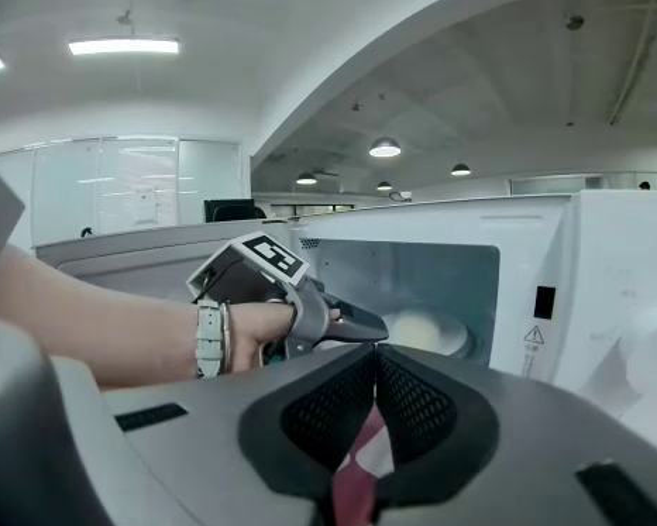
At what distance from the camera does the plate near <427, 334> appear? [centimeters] 28.1 cm
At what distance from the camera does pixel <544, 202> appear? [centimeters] 8.0 cm
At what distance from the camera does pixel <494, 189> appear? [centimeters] 400.1 cm
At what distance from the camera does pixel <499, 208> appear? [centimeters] 10.4 cm
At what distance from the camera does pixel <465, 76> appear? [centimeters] 193.8 cm
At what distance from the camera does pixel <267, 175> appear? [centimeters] 489.7 cm
